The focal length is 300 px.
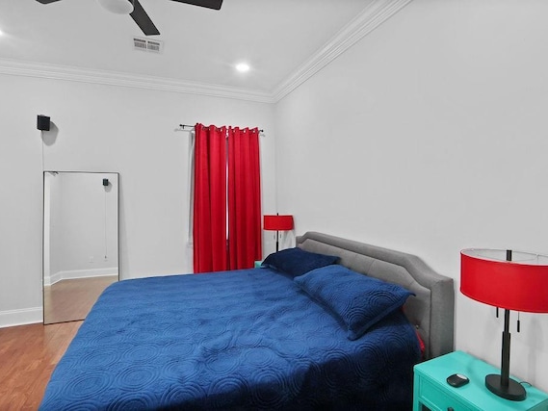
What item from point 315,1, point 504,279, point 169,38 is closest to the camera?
point 504,279

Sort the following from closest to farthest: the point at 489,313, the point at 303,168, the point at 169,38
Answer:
the point at 489,313
the point at 169,38
the point at 303,168

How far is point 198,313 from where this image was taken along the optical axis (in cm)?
199

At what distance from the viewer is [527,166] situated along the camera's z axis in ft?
4.74

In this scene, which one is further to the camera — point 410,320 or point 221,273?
point 221,273

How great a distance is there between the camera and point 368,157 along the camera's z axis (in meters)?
2.48

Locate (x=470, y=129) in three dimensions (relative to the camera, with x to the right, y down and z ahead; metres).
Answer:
(1.09, -0.42, 1.70)

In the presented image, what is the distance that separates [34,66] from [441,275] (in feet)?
14.1

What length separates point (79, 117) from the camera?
3428 millimetres

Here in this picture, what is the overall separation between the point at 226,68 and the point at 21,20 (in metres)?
1.80

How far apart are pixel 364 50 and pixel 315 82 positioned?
30.6 inches

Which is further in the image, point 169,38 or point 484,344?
point 169,38

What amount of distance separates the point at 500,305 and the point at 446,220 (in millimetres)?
728

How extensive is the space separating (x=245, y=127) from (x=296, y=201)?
1281mm

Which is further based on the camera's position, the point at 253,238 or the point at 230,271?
the point at 253,238

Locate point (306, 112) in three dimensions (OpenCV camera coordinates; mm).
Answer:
(366, -1049, 3393)

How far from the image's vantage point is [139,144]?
3651 millimetres

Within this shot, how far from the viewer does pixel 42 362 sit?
8.25 ft

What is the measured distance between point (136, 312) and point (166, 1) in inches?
86.9

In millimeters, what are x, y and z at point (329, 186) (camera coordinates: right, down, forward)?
(554, -192, 3005)

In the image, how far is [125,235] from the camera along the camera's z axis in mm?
3619

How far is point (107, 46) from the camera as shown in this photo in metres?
2.90

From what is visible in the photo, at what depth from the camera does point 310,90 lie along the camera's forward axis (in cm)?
330
